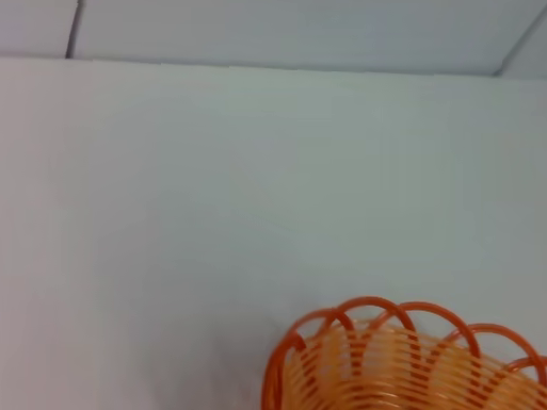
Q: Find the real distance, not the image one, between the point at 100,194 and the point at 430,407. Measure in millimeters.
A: 172 millimeters
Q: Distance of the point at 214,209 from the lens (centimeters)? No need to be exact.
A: 32 centimeters
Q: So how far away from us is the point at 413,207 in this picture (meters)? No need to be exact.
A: 0.39 meters
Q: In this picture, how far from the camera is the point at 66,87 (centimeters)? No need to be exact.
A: 35 centimeters
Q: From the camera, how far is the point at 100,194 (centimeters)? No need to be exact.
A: 30 centimeters
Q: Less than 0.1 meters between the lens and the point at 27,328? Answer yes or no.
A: no
